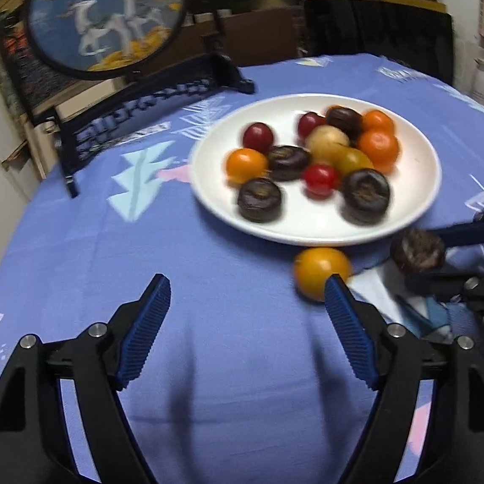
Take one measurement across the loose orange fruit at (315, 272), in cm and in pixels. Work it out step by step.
True span: about 3.7 cm
Opposite edges: (297, 290), (340, 251)
Apparent span = sqrt((340 - 297)^2 + (290 - 251)^2) = 58 px
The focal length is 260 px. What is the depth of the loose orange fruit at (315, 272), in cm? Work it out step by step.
Distance from the camera = focal length * true span / apparent span = 260 * 3.7 / 58 = 16.6 cm
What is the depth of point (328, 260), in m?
0.15
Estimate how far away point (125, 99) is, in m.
0.39
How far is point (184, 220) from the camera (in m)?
0.25
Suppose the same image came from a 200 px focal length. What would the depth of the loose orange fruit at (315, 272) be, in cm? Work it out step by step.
Distance from the camera = focal length * true span / apparent span = 200 * 3.7 / 58 = 12.8 cm
